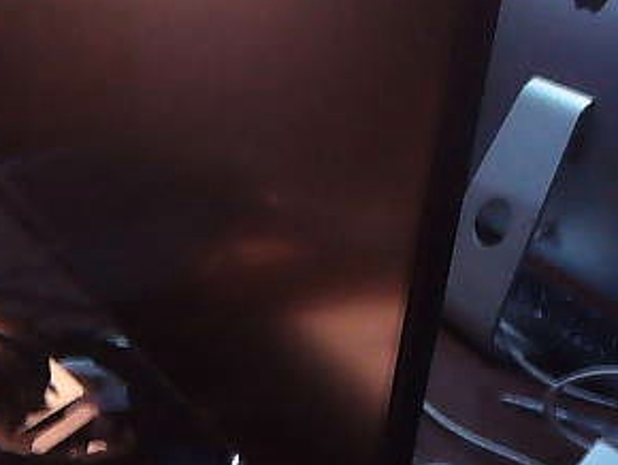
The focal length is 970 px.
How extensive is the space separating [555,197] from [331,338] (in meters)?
0.704

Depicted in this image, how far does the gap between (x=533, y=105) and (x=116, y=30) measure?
0.568 metres

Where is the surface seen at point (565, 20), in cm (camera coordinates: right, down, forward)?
(28.9, -23.8, 110.4)

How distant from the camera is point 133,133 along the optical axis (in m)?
0.697

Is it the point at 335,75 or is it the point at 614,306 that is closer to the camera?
the point at 335,75

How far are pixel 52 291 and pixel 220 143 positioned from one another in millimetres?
489

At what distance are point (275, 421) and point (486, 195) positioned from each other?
628mm

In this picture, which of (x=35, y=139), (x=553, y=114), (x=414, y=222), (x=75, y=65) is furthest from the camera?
(x=553, y=114)

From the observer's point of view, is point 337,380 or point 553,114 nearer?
point 337,380

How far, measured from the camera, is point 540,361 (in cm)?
108.5

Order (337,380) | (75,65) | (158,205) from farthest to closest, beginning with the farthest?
(75,65), (158,205), (337,380)

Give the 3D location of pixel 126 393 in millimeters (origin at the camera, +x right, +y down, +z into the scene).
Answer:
(-162, 143, 861)

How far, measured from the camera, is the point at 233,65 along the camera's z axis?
0.569 metres

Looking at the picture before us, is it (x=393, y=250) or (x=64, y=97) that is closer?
(x=393, y=250)

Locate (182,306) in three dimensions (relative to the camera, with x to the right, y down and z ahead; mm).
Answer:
(-87, 50, 665)

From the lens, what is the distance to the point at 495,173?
1.135 m

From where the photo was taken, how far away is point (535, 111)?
110.9 cm

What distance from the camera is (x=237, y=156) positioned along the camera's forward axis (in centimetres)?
57.6

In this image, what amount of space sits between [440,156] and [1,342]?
0.494 metres

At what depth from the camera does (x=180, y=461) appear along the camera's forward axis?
2.710ft

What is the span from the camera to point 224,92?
581 millimetres

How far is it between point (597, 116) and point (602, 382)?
0.297 m

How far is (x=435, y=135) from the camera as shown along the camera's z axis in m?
0.431
